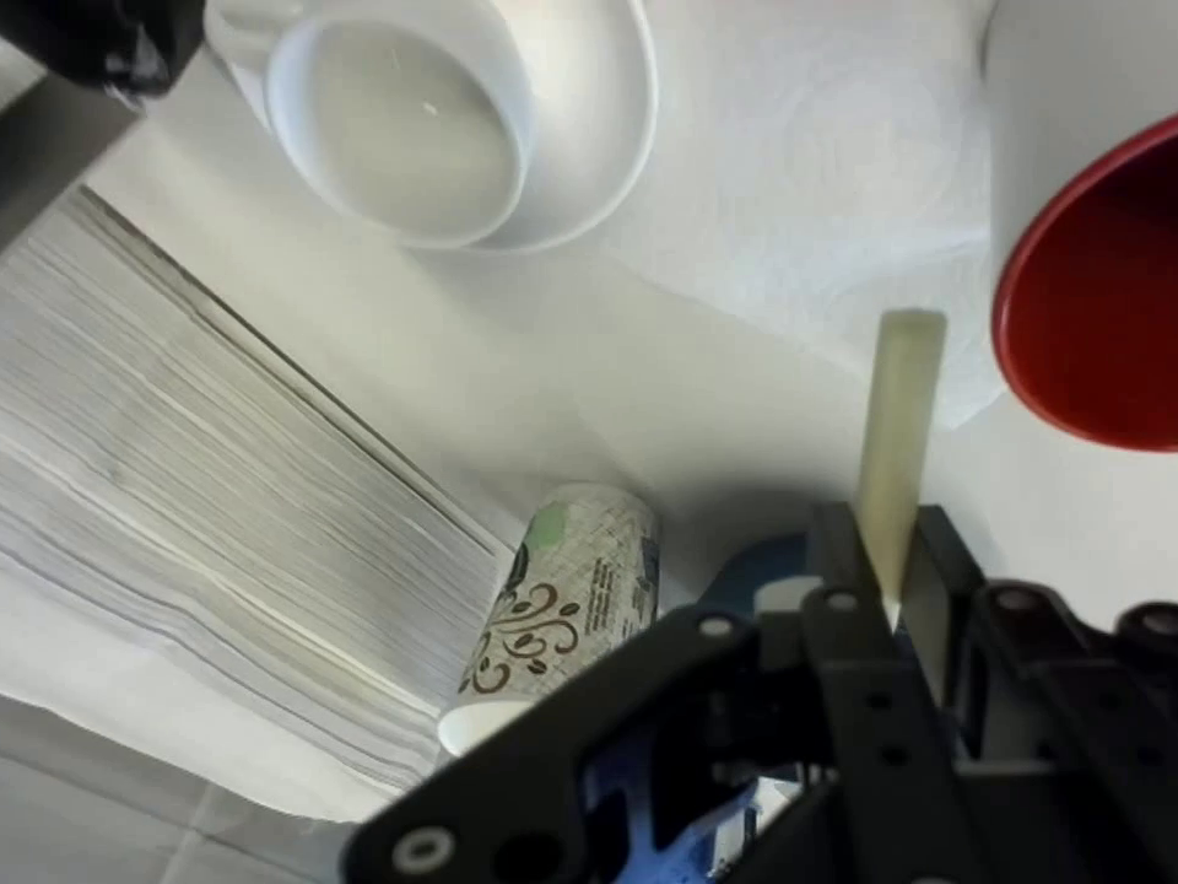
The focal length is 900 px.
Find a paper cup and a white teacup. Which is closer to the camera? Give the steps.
Paper cup: at (576, 599), depth ~ 36.5 cm
White teacup: at (396, 112), depth ~ 22.6 cm
Depths: 22.6 < 36.5
Closer: white teacup
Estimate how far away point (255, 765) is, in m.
0.351
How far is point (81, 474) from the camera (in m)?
0.303
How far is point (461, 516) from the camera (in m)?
0.446
